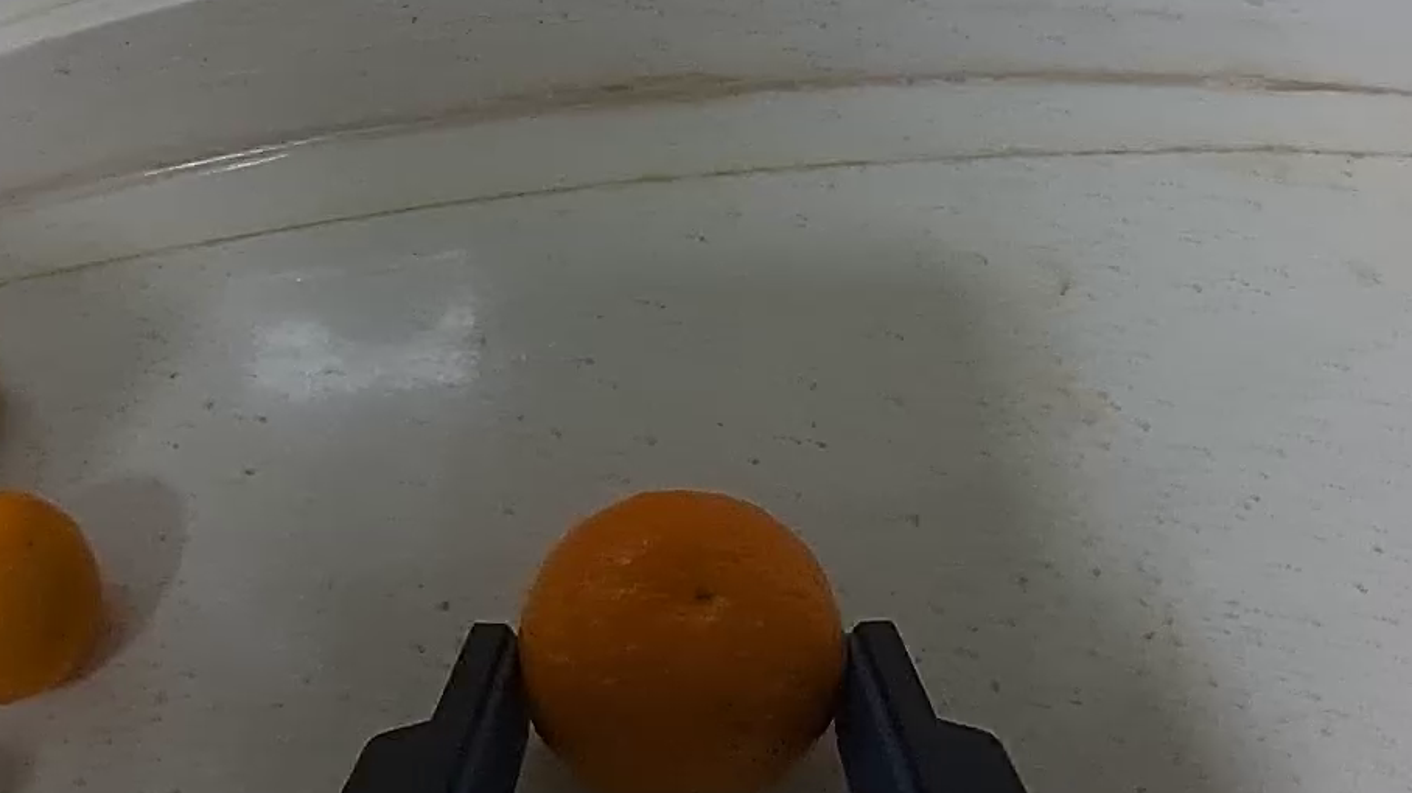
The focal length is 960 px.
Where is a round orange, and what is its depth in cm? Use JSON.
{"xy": [680, 670], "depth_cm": 10.1}
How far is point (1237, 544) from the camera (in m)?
0.144
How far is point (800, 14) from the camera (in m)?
0.198
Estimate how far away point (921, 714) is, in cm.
9.5
